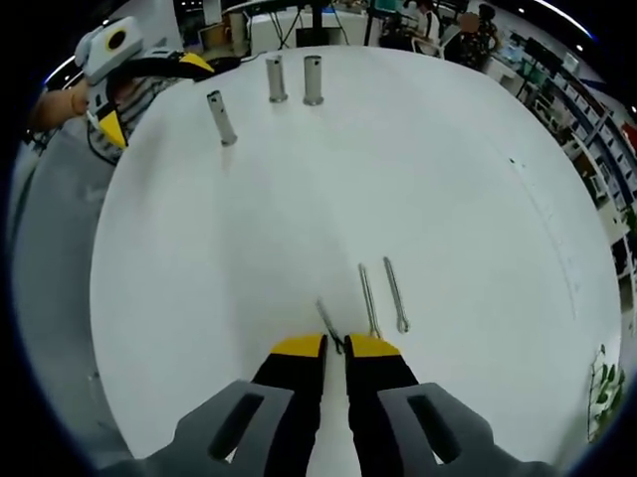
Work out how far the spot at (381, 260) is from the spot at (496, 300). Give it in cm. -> My estimate is 11.2 centimeters.
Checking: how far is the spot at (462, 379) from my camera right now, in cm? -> The camera is 10.8 centimeters from the spot at (462, 379).
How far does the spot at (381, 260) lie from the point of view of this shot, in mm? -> 144 millimeters or so.
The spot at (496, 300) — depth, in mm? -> Estimated at 132 millimeters.
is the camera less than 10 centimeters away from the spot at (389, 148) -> no
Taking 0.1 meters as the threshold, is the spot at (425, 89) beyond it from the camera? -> yes
